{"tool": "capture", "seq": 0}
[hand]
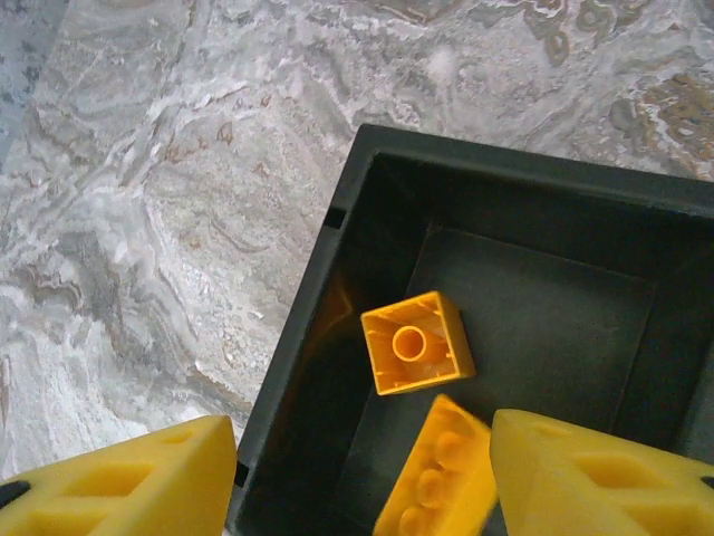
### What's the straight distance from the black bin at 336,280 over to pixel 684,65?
7.0 inches.

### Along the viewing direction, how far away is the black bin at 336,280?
5.8 inches.

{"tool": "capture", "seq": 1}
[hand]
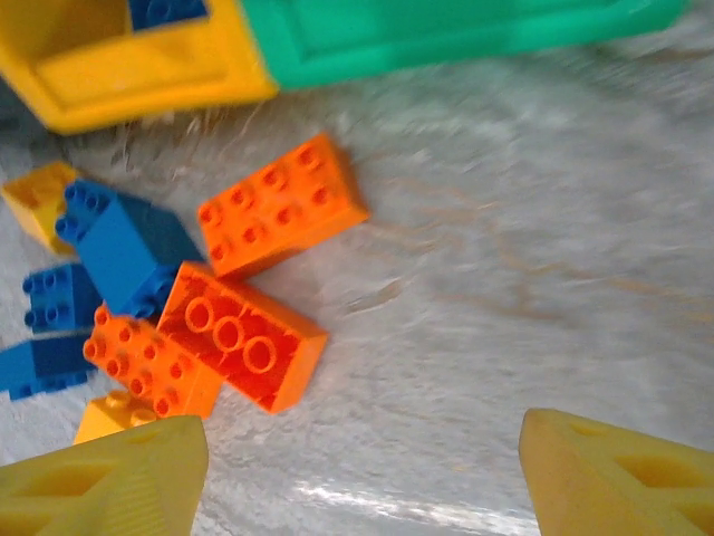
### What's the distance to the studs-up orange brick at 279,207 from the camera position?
6.4 inches.

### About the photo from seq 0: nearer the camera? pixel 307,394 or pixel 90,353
Pixel 307,394.

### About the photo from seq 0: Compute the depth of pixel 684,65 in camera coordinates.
7.3 inches.

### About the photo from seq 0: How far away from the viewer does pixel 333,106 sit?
10.0 inches.

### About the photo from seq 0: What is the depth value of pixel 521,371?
7.3 inches.

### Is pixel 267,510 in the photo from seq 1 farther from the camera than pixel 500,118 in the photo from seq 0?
No.

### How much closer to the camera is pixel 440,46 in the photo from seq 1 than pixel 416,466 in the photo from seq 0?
1.6 inches.

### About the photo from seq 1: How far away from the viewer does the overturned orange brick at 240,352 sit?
6.6 inches.

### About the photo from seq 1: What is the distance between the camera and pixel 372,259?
6.6 inches.

